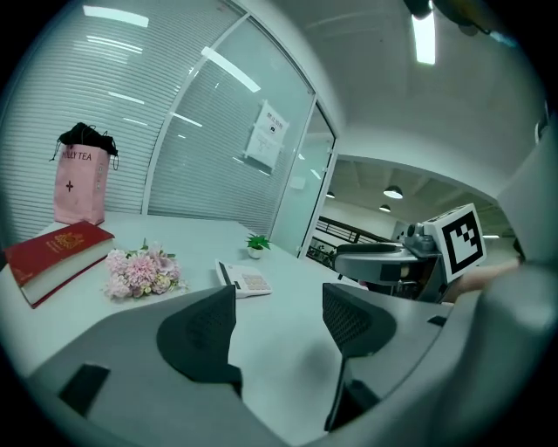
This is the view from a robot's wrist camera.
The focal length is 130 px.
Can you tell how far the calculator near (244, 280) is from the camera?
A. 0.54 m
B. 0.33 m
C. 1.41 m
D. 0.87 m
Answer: B
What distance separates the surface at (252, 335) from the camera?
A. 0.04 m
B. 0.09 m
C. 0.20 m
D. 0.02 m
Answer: C
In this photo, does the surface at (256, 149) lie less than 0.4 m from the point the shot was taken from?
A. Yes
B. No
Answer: B
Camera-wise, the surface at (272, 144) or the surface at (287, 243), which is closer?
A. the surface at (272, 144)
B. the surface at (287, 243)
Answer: A
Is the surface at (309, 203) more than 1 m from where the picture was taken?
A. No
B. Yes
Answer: B
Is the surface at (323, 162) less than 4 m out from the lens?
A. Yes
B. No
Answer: A
